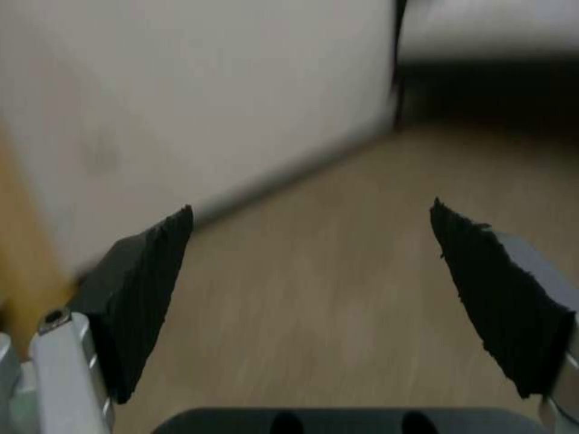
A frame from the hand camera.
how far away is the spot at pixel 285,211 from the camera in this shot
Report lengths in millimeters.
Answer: Roughly 1187 millimeters.
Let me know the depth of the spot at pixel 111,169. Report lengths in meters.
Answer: Roughly 0.959 meters.
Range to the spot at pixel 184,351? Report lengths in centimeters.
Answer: Roughly 71.2 centimeters.
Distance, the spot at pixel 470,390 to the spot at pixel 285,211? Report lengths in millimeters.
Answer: Roughly 770 millimeters.
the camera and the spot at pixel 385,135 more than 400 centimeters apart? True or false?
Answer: False.
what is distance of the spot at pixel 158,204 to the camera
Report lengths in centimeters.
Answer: Roughly 106.4 centimeters.
